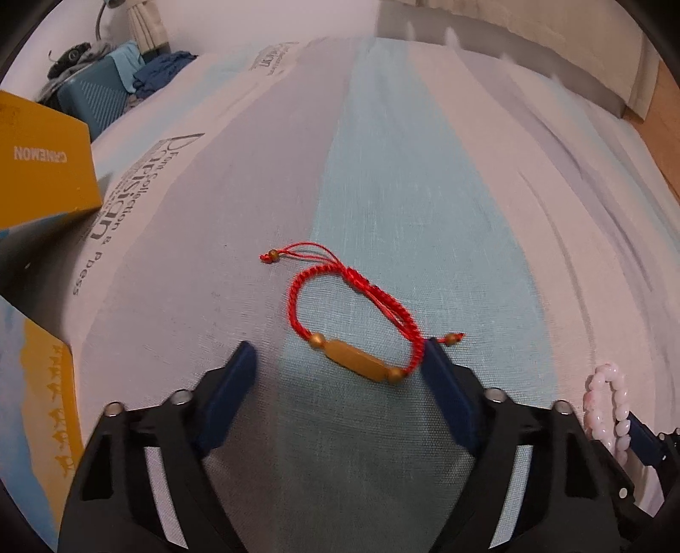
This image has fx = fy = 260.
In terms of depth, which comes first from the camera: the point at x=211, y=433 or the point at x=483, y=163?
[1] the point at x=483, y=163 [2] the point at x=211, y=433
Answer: [2] the point at x=211, y=433
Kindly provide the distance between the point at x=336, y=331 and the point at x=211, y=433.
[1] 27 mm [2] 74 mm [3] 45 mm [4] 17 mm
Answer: [2] 74 mm
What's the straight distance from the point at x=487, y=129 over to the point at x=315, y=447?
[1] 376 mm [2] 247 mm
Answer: [1] 376 mm
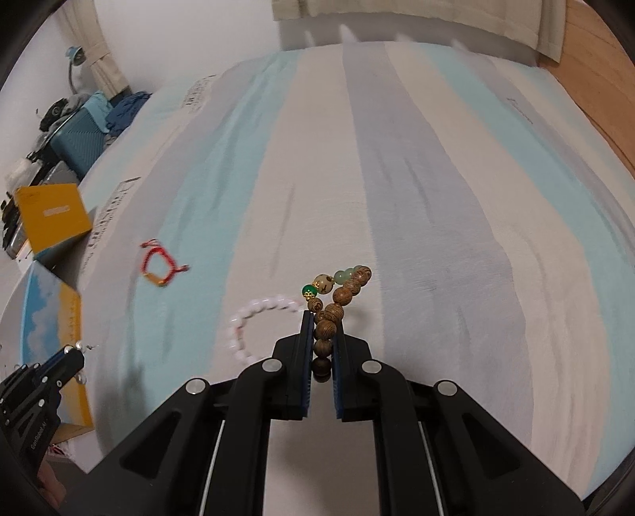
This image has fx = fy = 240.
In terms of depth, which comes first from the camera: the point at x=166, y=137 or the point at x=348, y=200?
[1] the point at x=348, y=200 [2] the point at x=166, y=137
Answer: [1] the point at x=348, y=200
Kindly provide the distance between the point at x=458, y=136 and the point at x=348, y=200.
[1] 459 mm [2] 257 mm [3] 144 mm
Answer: [2] 257 mm
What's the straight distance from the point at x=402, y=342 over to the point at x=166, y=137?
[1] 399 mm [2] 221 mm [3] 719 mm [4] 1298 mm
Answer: [3] 719 mm
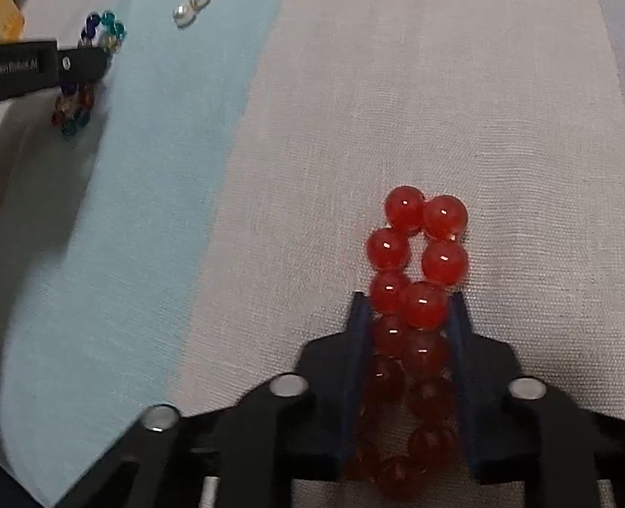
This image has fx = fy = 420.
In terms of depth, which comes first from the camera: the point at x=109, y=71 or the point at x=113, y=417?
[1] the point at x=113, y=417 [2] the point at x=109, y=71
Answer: [1] the point at x=113, y=417
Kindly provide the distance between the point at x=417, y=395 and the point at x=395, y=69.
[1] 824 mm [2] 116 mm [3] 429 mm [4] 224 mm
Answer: [2] 116 mm
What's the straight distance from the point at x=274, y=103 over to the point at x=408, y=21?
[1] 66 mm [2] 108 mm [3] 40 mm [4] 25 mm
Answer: [1] 66 mm
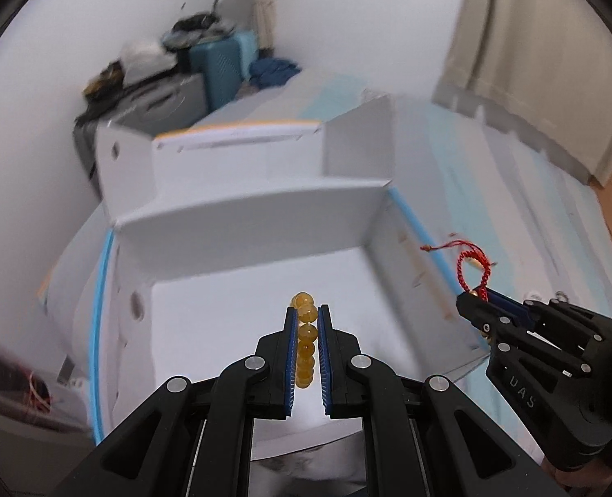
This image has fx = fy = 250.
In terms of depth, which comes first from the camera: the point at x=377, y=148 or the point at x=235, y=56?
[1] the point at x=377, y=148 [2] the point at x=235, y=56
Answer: [1] the point at x=377, y=148
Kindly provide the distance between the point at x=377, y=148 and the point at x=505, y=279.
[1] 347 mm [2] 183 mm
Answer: [1] 347 mm
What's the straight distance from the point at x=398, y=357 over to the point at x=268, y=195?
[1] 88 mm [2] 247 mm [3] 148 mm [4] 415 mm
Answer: [2] 247 mm
